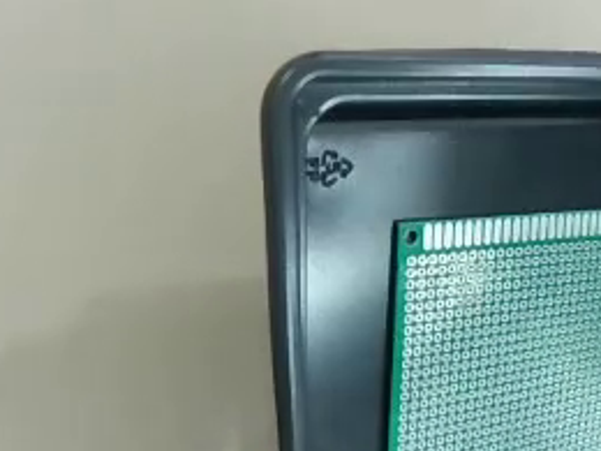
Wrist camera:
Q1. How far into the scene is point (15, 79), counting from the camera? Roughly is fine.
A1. 18 centimetres

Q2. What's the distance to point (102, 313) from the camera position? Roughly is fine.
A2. 20 centimetres

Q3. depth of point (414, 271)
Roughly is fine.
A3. 17 centimetres

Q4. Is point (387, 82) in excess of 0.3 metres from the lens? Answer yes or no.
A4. No

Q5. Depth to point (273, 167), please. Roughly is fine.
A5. 13 centimetres

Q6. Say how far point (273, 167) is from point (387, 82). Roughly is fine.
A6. 2 centimetres

